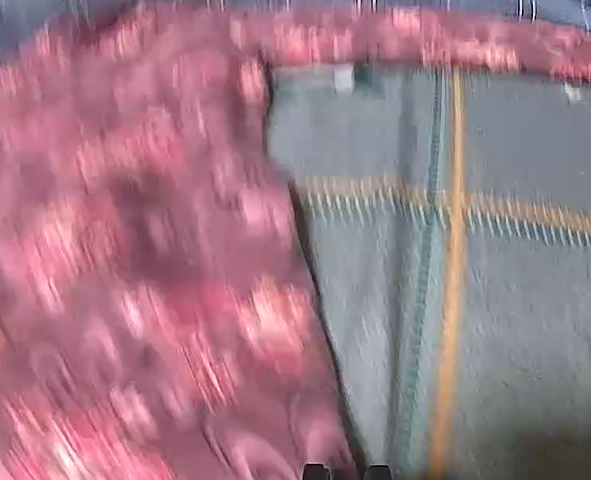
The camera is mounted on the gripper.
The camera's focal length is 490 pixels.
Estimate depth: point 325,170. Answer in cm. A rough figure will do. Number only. 24
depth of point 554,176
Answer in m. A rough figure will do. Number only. 0.22
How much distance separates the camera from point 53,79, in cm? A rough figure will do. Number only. 33
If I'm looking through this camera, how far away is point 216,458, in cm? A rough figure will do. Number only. 14
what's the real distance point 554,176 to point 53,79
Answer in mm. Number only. 339
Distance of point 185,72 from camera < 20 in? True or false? True.
